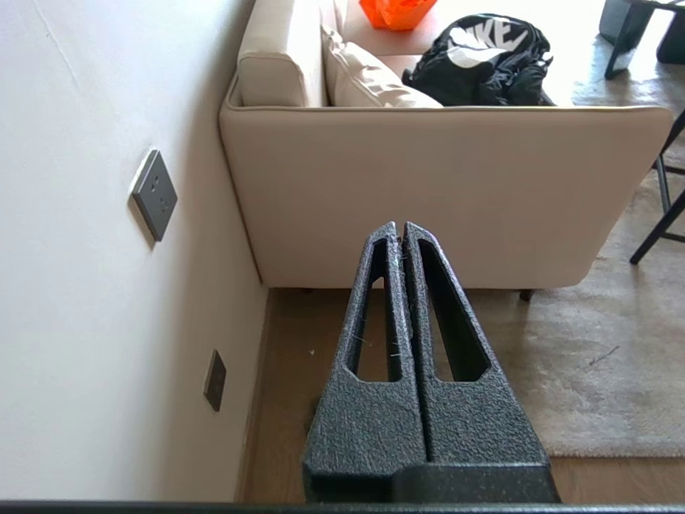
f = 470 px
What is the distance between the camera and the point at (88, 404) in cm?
45.6 centimetres.
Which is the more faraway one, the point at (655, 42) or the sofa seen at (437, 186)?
The point at (655, 42).
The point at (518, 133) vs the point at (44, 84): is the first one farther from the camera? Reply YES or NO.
YES.
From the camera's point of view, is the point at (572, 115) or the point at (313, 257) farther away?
The point at (313, 257).
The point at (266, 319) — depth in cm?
128.4 centimetres.
